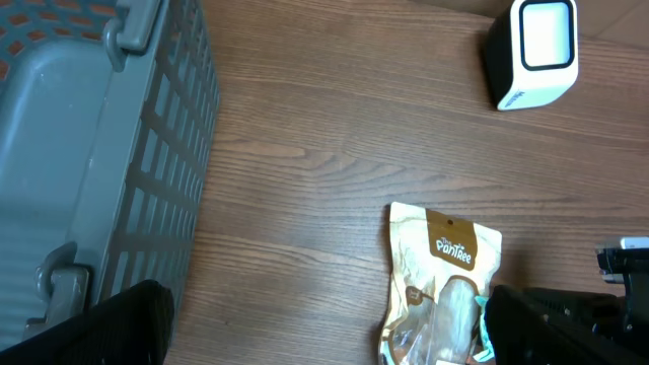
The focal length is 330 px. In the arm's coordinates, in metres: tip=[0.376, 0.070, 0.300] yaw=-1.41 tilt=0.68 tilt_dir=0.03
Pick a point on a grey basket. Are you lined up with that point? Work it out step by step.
Grey basket: at (125, 111)
Spot straight below the gripper: (298, 267)
Gap right in the picture ≈ -0.091 m
Gap up in the picture ≈ 0.081 m
Picture right, in the arm's axes = (cos(yaw), sin(yaw)) = (cos(-1.41), sin(-1.41)) = (0.160, -0.987)
Picture up, in the arm's axes = (-sin(yaw), cos(yaw)) = (0.987, 0.160)
Move = gap right × picture right + gap up × picture up = -0.091 × (0.160, -0.987) + 0.081 × (0.987, 0.160) = (0.065, 0.103) m
New position = tip + move = (0.376, 0.070) + (0.065, 0.103) = (0.441, 0.173) m
Distance to move = √(0.065² + 0.103²) = 0.122 m
Lined up (within 0.02 m)? 0.122 ≥ 0.02, so no
